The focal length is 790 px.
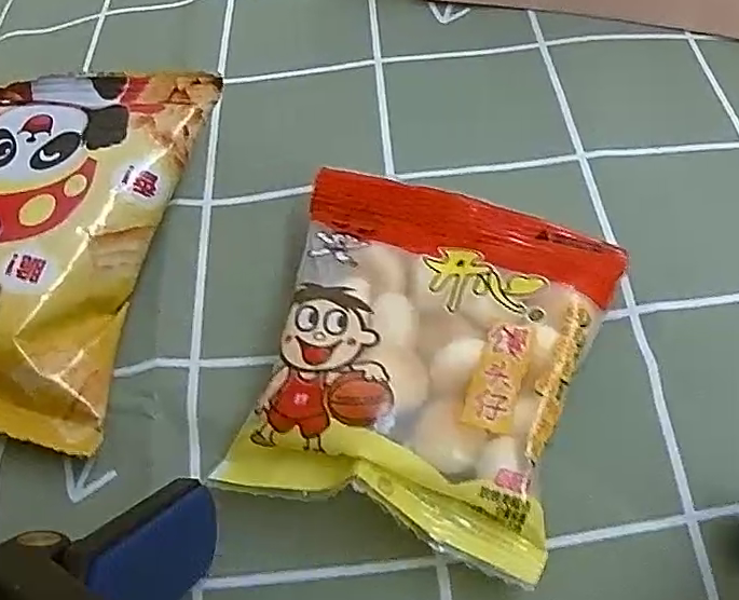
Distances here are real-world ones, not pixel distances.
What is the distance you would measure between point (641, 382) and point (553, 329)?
0.026m

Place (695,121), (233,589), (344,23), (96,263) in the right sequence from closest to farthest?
(233,589) → (96,263) → (695,121) → (344,23)

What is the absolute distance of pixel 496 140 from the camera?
0.211 meters

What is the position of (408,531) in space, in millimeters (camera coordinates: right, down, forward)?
(7, 45, 152)

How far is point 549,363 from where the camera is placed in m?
0.151

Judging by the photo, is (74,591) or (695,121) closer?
(74,591)

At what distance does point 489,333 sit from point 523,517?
1.47 inches

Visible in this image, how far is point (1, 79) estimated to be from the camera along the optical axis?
0.841 ft

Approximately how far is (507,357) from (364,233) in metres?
0.042

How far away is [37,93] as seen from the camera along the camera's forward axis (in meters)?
0.202

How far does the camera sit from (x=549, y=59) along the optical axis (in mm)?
229

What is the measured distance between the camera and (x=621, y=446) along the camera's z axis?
0.156 metres

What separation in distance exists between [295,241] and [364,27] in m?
0.089

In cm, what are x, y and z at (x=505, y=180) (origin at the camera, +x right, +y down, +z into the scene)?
(3.4, -3.1, 20.2)

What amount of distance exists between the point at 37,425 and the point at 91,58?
14.3cm

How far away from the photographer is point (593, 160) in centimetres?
20.3

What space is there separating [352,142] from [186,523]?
0.404ft

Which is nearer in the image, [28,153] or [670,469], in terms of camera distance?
[670,469]

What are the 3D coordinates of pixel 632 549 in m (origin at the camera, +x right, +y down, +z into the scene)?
(0.050, 0.048, 0.143)

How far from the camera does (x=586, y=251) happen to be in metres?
0.168

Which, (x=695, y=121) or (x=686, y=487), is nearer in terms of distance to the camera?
(x=686, y=487)

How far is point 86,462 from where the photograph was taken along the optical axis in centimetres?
16.6

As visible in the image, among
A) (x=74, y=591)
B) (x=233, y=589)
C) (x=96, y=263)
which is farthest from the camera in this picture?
(x=96, y=263)
